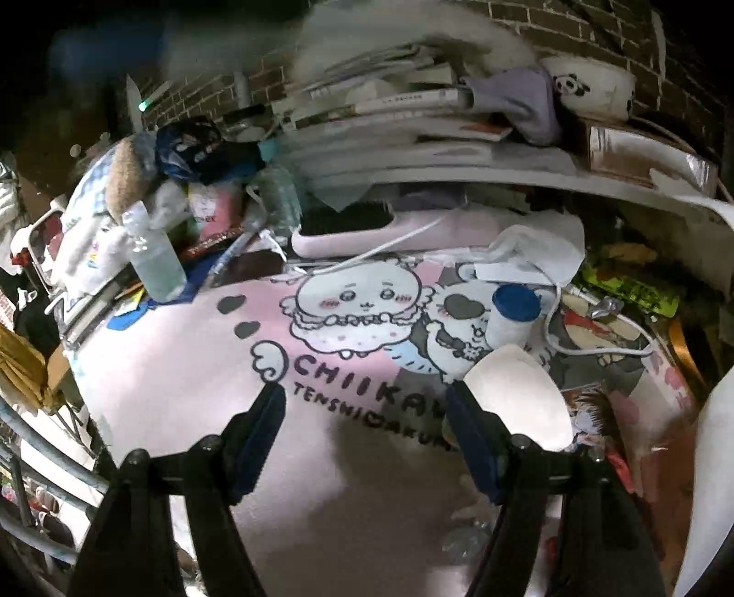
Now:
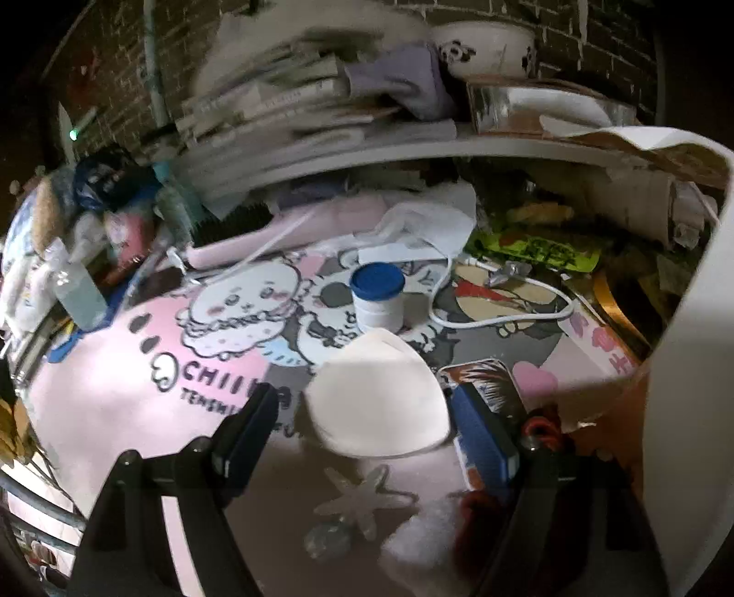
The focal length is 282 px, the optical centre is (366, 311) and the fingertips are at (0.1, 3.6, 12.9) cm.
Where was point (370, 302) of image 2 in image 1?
[511, 322]
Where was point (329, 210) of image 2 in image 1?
[450, 220]
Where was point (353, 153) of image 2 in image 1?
[480, 168]
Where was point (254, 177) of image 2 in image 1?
[373, 173]
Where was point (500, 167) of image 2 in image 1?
[598, 202]
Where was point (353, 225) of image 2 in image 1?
[470, 239]
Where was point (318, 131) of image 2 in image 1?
[442, 139]
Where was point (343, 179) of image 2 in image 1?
[462, 191]
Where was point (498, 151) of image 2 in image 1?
[605, 191]
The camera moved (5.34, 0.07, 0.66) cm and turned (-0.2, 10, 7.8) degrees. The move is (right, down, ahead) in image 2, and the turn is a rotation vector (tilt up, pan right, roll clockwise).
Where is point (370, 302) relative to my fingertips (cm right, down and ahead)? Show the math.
Match in image 1: (511, 322)
Lens distortion: too large to triangulate
Estimated depth ≈ 14.6 cm
Right of the camera = (x - centre x) * depth / focal length = (370 - 366) * 14.6 / 282 = 0.2 cm
Down from the camera = (y - centre y) * depth / focal length = (302 - 311) * 14.6 / 282 = -0.5 cm
Offset = (right, down, depth) - fingertips = (0.2, -0.5, 14.6) - (0.1, 3.6, 12.9) = (0.1, -4.1, 1.7) cm
Between the fingers? no
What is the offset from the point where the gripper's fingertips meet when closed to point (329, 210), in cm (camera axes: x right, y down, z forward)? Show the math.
Match in image 1: (450, 220)
Lens distortion: too large to triangulate
Estimated depth ≈ 23.2 cm
Right of the camera ≈ -3.3 cm
Down from the camera ≈ -8.7 cm
Offset = (right, down, depth) - fingertips = (-3.3, -8.7, 23.2) - (0.1, 3.6, 12.9) = (-3.4, -12.3, 10.3) cm
Between the fingers? no
